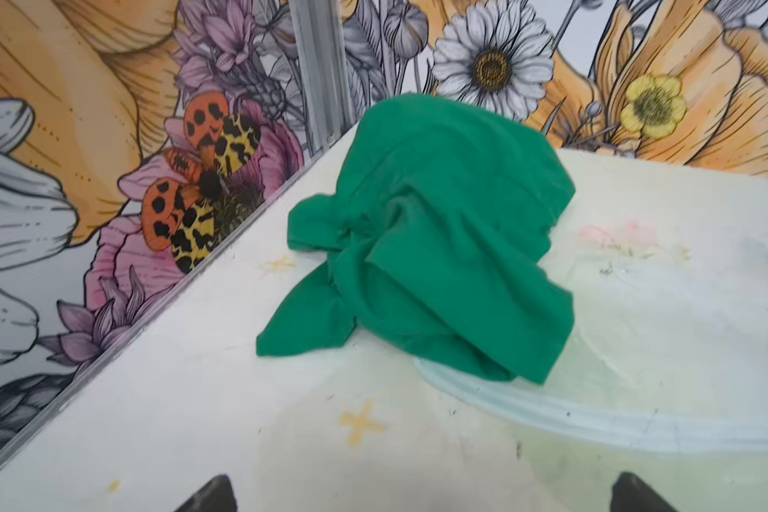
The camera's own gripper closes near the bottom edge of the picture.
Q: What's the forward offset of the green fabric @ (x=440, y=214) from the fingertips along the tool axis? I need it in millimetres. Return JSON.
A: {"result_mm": 135}
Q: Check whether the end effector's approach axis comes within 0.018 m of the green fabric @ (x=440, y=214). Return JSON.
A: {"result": false}
